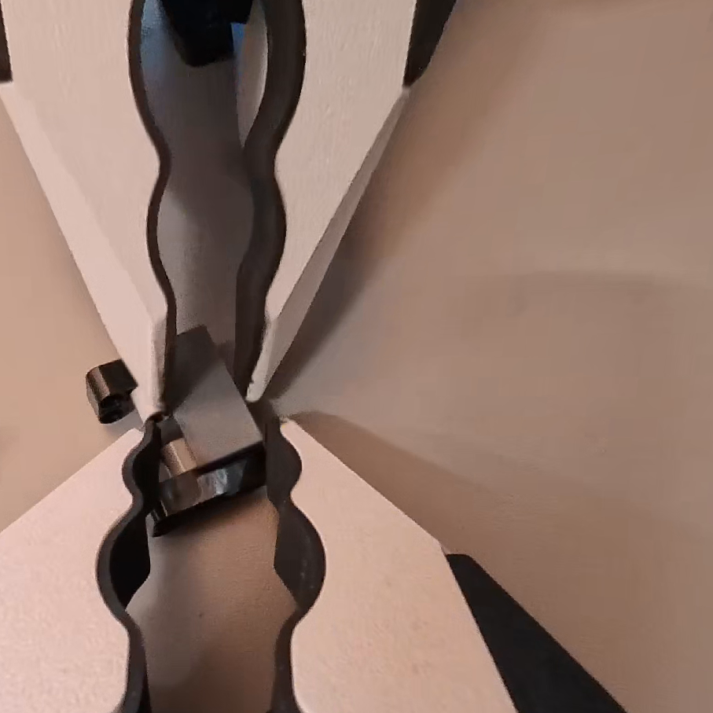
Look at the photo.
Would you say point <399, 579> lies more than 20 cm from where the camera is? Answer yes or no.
No.

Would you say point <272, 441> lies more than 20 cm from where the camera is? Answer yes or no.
No.

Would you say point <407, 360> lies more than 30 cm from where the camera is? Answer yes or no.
No.

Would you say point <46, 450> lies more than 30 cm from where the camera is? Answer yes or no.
No.

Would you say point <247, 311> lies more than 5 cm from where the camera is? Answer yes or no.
Yes.

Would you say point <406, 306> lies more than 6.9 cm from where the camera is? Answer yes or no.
Yes.

